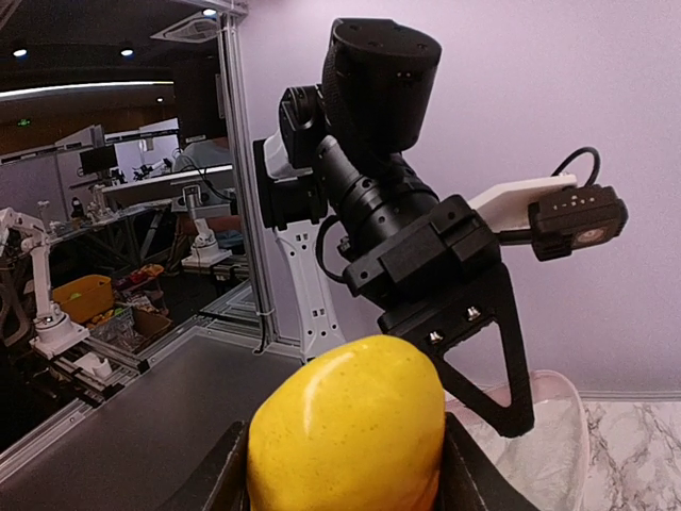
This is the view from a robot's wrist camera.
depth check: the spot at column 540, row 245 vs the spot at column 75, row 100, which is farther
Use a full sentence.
Of the spot at column 540, row 245 and the spot at column 75, row 100, the one farther from the camera is the spot at column 75, row 100.
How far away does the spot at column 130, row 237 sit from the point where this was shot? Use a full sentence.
Along the camera's viewing axis, the spot at column 130, row 237 is 126.4 inches out.
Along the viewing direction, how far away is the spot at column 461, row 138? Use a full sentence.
From the viewpoint of this photo, the spot at column 461, row 138 is 21.2 inches away.
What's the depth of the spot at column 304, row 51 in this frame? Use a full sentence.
Looking through the camera, the spot at column 304, row 51 is about 23.3 inches away.
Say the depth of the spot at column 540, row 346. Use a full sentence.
Seen from the camera, the spot at column 540, row 346 lies at a depth of 23.1 inches.
